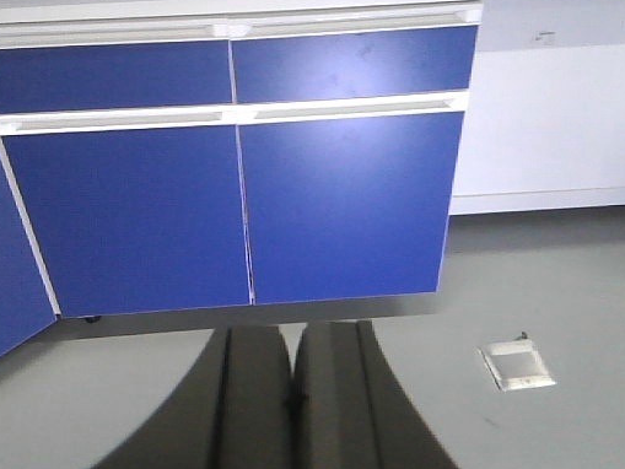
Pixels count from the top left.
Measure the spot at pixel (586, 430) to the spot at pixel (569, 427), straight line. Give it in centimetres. ~2.9 centimetres
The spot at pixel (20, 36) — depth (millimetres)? Roughly 880 millimetres.
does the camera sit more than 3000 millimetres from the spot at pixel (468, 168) no
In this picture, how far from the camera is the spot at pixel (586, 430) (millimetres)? The spot at pixel (586, 430) sits about 1109 millimetres away.
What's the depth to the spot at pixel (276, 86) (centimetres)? Around 96.2 centimetres.
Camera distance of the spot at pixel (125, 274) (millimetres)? About 1173 millimetres.
